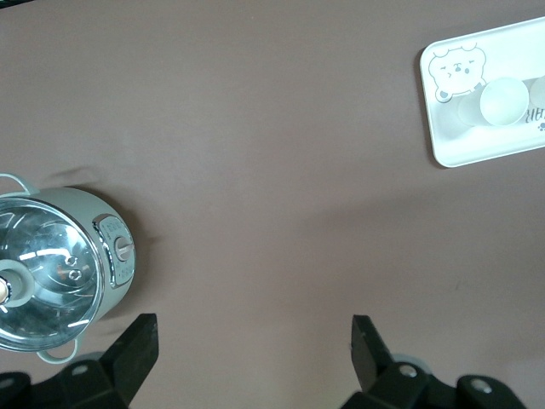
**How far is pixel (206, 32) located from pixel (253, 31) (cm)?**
roughly 8.2 centimeters

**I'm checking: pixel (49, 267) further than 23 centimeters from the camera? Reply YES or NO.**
YES

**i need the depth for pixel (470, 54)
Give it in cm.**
roughly 58.1 centimeters

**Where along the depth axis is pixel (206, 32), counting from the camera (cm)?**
roughly 57.3 centimeters

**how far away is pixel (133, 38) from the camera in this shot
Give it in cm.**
roughly 57.3 centimeters

